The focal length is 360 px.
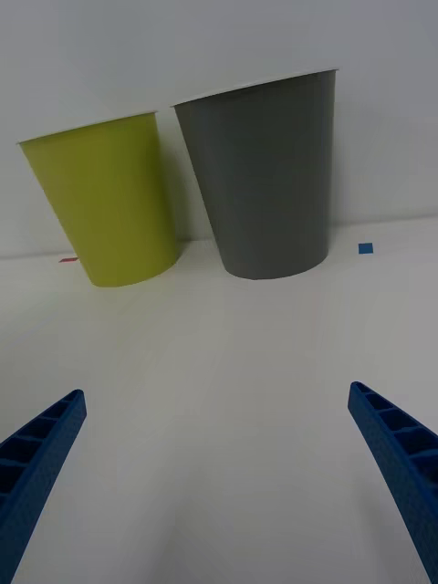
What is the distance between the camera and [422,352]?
1.003 ft

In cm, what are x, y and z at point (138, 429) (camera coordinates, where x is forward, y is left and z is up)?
(29.3, 6.5, -11.2)

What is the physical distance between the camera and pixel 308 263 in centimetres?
48.5

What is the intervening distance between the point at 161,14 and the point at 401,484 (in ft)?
2.047

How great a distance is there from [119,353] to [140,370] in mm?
49

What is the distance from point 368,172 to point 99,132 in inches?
15.81

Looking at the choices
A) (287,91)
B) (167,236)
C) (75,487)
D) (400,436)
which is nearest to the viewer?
(400,436)

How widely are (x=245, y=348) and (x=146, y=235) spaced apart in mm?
264

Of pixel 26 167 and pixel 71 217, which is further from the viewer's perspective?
pixel 26 167

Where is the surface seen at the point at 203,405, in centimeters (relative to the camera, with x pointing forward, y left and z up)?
(30.3, 1.2, -9.6)

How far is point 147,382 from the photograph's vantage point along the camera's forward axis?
1.124 ft

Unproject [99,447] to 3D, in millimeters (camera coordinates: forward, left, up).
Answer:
(283, 94, -123)

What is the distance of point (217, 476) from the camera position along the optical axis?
0.241m

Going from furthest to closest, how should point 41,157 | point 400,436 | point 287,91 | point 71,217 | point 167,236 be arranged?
1. point 167,236
2. point 71,217
3. point 41,157
4. point 287,91
5. point 400,436

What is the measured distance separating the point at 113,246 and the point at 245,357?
0.284 m

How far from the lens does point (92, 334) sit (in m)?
0.445

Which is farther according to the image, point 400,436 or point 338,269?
point 338,269

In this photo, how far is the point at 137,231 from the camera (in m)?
0.526

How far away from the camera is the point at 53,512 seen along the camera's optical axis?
24.1cm

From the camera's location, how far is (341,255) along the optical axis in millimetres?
504

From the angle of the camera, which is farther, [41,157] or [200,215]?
[200,215]

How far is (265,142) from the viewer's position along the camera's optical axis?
1.283 ft

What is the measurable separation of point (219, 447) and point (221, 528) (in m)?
0.057
